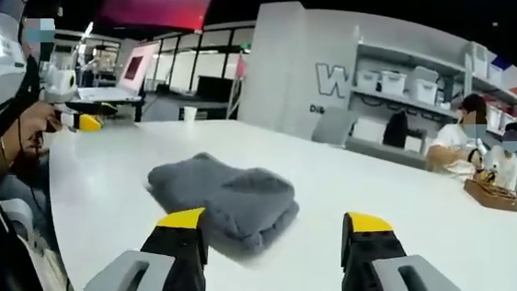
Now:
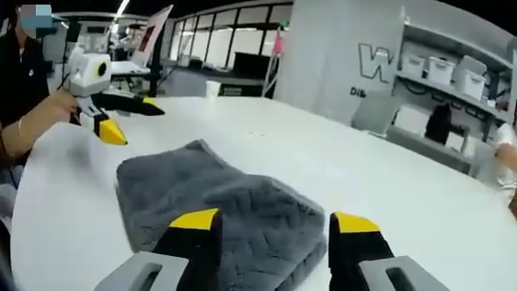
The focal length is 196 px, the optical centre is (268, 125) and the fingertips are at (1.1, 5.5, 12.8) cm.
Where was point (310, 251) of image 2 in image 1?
[286, 209]
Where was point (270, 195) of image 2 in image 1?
[262, 177]
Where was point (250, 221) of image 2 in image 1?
[252, 193]
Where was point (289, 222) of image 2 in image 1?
[274, 192]
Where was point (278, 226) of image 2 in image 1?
[267, 194]
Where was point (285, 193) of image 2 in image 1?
[271, 176]
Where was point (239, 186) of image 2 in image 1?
[243, 174]
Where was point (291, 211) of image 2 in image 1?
[275, 185]
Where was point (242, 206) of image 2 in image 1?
[245, 185]
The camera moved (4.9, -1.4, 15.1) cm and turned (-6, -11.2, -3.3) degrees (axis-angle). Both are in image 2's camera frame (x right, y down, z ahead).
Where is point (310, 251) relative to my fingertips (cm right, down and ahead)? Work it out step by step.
Match in image 1: (286, 209)
Lens distortion: too large to triangulate
Depth by eye ≈ 16.0 cm
Right of the camera ≈ 4.2 cm
Down from the camera ≈ 12.4 cm
Offset = (right, down, depth) − fingertips = (4.2, 12.4, 16.0) − (1.1, 5.5, 12.8) = (3.1, 6.9, 3.2) cm
Between the fingers? no
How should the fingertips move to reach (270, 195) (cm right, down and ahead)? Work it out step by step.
Match in image 1: (262, 177)
Lens distortion: small
Without the rotation = (262, 177) rotated by (6, 11.2, 3.3) degrees = (298, 157)
Parallax in y = 157 − 195 = -38 px
Pixels from centre = 157 − 125 = 32 px
Depth = (focal length × move down − pixels from centre × move ahead) / parallax = (196 × (-1.4) − 32 × 15.1) / (-38) = (-274.4 − 483.2) / (-38) = -757.6 / (-38) = 19.9 cm
Right of the camera ≈ 0.3 cm
Down from the camera ≈ 7.5 cm
Offset = (right, down, depth) − fingertips = (0.3, 7.5, 19.9) − (1.1, 5.5, 12.8) = (-0.8, 2.0, 7.1) cm
Between the fingers? no
